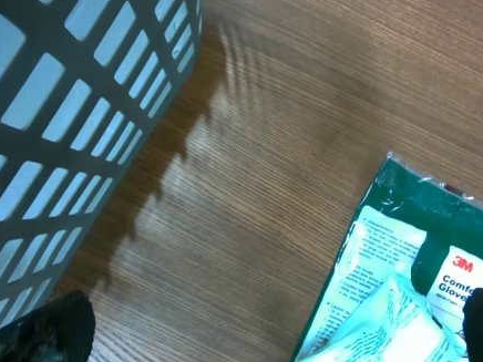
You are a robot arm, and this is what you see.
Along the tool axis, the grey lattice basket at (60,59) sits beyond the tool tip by 6 cm.
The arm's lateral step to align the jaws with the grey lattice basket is 7 cm to the left.
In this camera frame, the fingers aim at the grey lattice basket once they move up.
